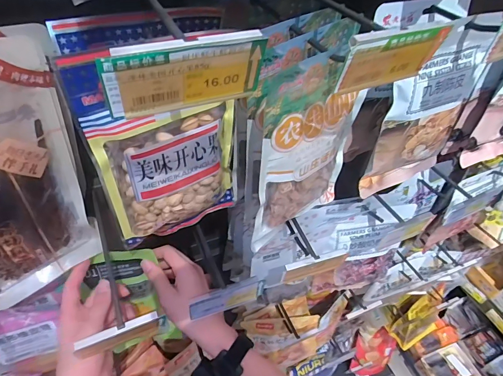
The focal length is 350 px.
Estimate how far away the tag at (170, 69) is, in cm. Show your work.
Endpoints: (96, 68), (266, 45)
Real size ≈ 9.6 cm
Size in pixels = sqrt((266 - 96)^2 + (68 - 45)^2) = 172 px
Distance = focal length * real size / size in pixels = 350 * 9.6 / 172 = 19.5 cm
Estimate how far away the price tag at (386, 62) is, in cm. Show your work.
Endpoints: (334, 92), (454, 23)
Real size ≈ 9.7 cm
Size in pixels = sqrt((454 - 334)^2 + (92 - 23)^2) = 138 px
Distance = focal length * real size / size in pixels = 350 * 9.7 / 138 = 24.6 cm
